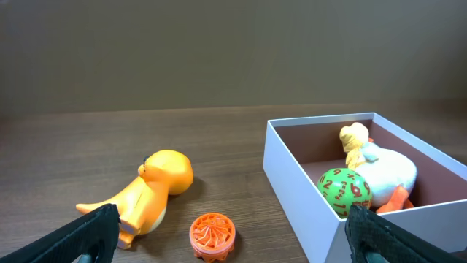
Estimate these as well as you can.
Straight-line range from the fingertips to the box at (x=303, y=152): 33.2 centimetres.
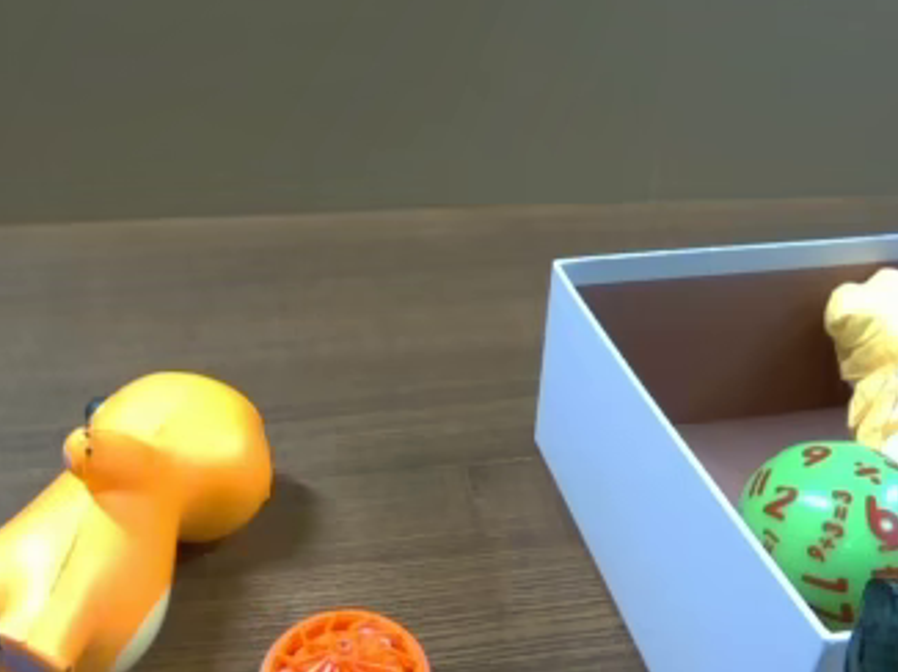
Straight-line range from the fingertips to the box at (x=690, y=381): 33.2 centimetres.
